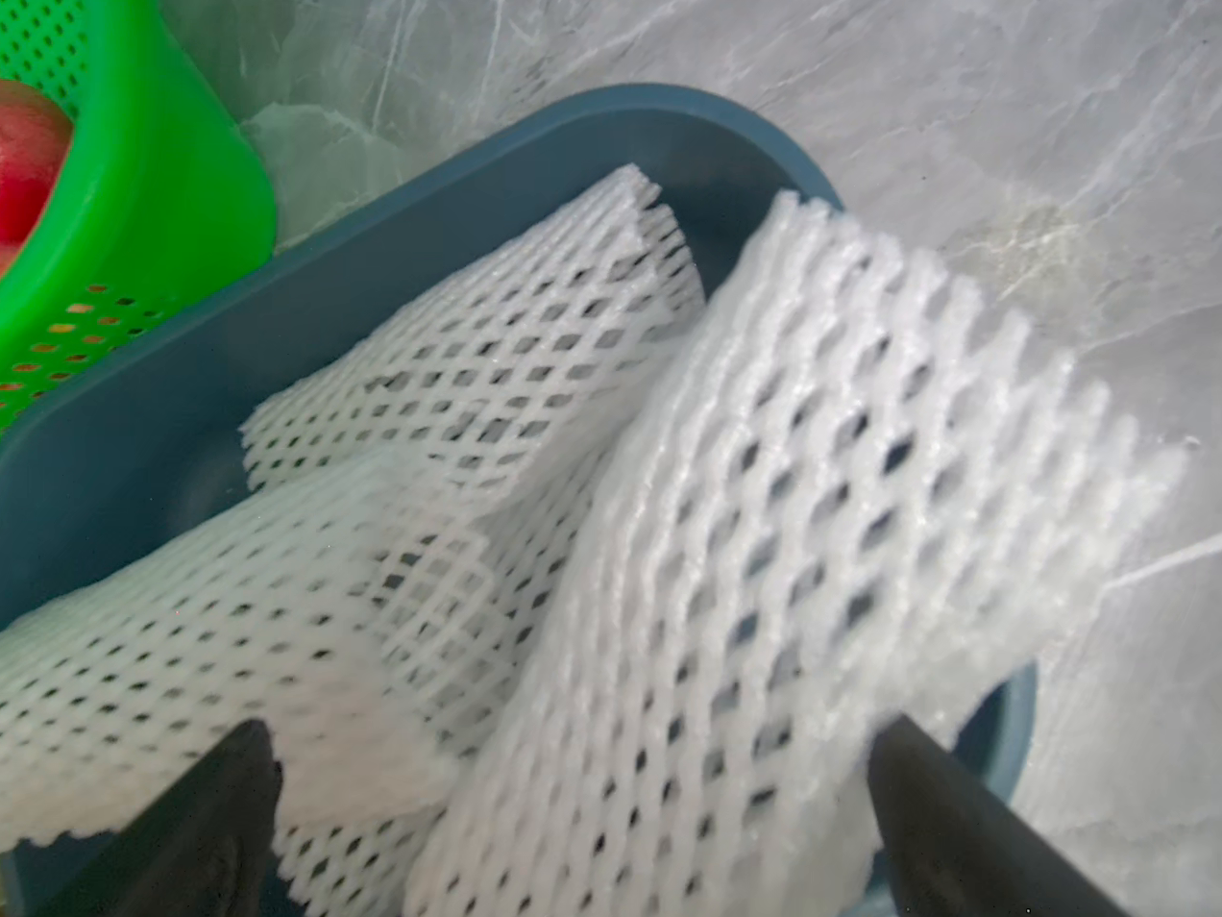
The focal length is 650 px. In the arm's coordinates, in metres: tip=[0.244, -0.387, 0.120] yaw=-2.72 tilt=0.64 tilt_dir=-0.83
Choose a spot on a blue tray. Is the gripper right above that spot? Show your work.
Blue tray: at (119, 463)
Where the gripper would land: (590, 729)
Gap right in the picture ≈ -0.158 m
Gap up in the picture ≈ 0.043 m
Picture right, in the arm's axes = (cos(yaw), sin(yaw)) = (cos(-2.72), sin(-2.72)) = (-0.912, -0.409)
Picture up, in the arm's axes = (-sin(yaw), cos(yaw)) = (0.409, -0.912)
Move = gap right * picture right + gap up * picture up = -0.158 * (-0.912, -0.409) + 0.043 * (0.409, -0.912) = (0.162, 0.025) m
New position = tip + move = (0.244, -0.387) + (0.162, 0.025) = (0.406, -0.362) m
Length of the move = sqrt(0.162^2 + 0.025^2) = 0.164 m
Lined up (within 0.02 m)? 0.164 >= 0.02, so no
